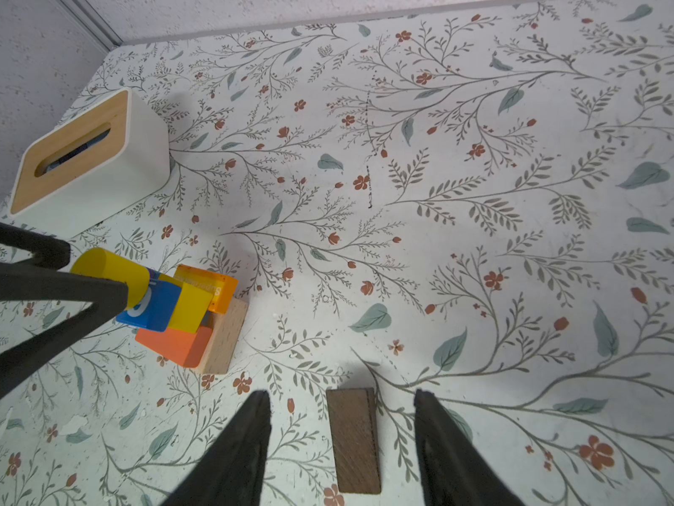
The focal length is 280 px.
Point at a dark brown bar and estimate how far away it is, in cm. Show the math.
Pixel: (353, 442)
Endpoints: (332, 443), (377, 440)
Apparent size = √((377 − 332)² + (443 − 440)²) = 45 px
Physical size ≈ 3.1 cm
Distance from the camera = focal length × physical size ÷ apparent size = 280 × 3.1 ÷ 45 = 19.3 cm
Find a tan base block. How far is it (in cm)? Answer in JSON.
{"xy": [225, 340], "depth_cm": 24.0}
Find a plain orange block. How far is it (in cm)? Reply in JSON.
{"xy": [174, 346], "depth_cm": 21.8}
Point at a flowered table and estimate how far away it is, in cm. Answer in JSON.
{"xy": [509, 219], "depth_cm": 22.6}
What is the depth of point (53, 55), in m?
0.552
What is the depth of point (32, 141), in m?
0.545
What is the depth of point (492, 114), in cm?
26.6
